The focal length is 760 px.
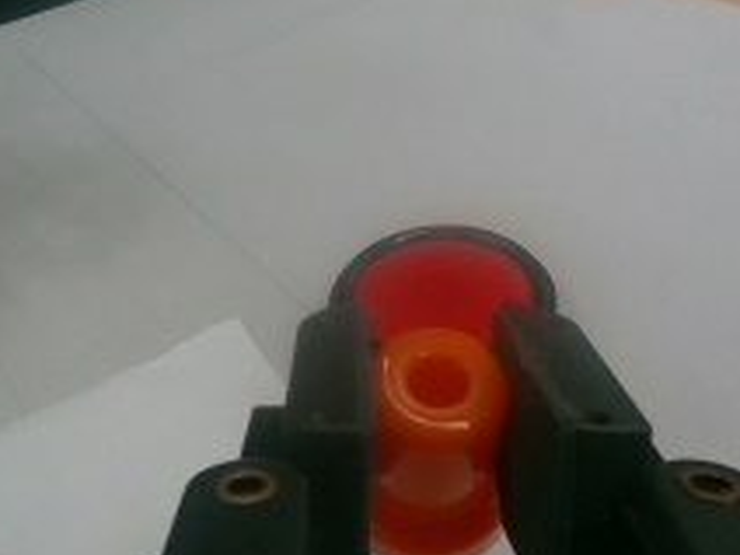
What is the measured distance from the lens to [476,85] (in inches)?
14.27

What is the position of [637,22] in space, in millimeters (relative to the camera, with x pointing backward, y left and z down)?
(-398, -137, -131)

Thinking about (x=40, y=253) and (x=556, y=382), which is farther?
(x=40, y=253)

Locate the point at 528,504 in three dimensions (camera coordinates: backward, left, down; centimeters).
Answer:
(-8.2, -1.7, 2.5)

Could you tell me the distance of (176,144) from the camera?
13.69 inches

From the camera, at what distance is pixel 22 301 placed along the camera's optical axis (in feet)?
0.892

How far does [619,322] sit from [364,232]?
9.8 centimetres

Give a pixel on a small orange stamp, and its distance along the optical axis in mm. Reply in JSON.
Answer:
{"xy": [434, 431], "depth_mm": 88}

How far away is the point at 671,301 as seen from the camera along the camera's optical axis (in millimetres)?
240

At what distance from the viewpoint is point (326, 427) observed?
73mm

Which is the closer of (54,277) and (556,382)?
(556,382)

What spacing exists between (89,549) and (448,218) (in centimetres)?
16.6

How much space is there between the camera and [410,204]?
0.965 feet

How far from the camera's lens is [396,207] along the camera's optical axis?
293mm

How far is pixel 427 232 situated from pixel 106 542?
138 millimetres

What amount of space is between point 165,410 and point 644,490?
177 mm

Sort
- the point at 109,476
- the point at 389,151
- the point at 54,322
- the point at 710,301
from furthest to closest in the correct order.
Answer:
the point at 389,151 > the point at 54,322 > the point at 710,301 > the point at 109,476

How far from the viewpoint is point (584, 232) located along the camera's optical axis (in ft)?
0.889
